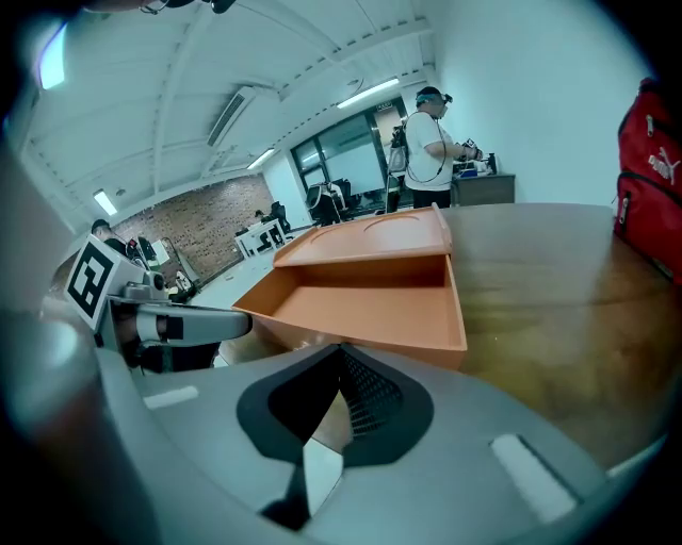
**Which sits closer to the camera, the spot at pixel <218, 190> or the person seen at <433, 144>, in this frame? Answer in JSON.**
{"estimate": "person seen at <433, 144>"}

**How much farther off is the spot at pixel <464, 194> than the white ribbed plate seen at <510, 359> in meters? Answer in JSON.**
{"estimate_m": null}

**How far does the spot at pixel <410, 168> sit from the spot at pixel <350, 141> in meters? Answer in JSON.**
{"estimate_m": 3.42}

